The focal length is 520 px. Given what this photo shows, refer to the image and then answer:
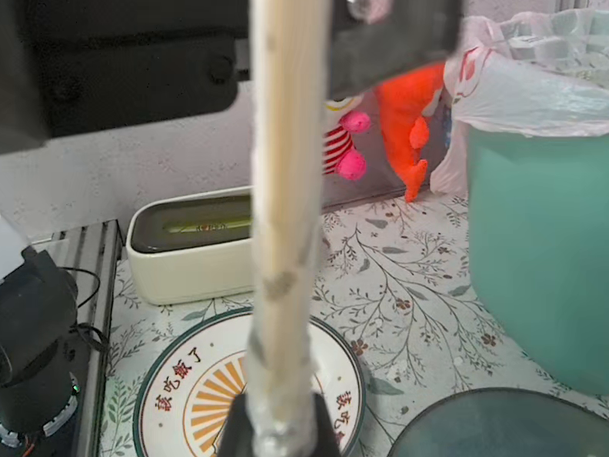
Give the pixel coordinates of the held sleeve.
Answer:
(294,79)

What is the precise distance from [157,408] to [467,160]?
352 mm

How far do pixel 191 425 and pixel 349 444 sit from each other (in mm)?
139

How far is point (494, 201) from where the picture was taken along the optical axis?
0.471m

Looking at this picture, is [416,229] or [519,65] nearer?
[519,65]

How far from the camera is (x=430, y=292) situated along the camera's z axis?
596 millimetres

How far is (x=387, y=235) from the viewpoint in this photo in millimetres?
690

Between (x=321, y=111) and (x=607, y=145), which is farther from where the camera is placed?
(x=607, y=145)

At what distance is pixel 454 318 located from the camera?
1.856ft

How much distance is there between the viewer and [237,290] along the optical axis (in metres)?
0.604

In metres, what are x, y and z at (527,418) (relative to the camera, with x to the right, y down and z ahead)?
(0.172, 0.132, 0.442)

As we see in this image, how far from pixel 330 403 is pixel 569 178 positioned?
0.261m

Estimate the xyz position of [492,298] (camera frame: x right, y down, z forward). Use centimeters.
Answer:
(18.5, 5.8, 53.9)

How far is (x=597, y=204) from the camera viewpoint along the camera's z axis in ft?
1.239

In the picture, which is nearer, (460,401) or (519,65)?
(519,65)

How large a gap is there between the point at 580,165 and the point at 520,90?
6.3cm

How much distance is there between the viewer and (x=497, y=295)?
0.524 metres

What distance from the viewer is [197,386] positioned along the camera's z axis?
0.505 m
